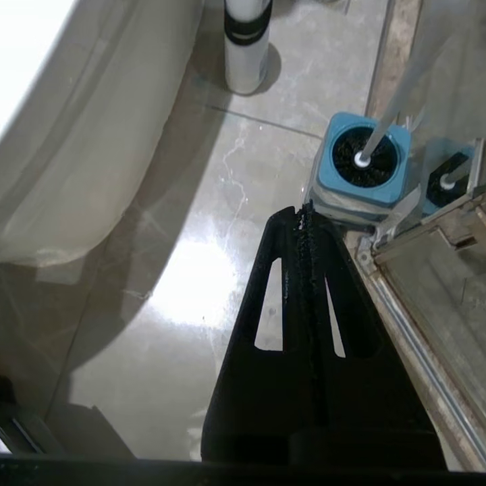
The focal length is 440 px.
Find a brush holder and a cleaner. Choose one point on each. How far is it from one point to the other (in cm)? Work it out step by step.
Brush holder: pixel (354, 193), depth ≈ 50.4 cm
Cleaner: pixel (246, 32), depth ≈ 57.2 cm
Gap across the image ≈ 25.4 cm
Depth gap = 57.2 − 50.4 = 6.8 cm
Total distance = √(gap across the image² + depth gap²) = √(25.4² + 6.8²) = 26.3 cm
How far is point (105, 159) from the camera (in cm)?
56.8
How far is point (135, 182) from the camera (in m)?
0.664
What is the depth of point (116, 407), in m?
0.605
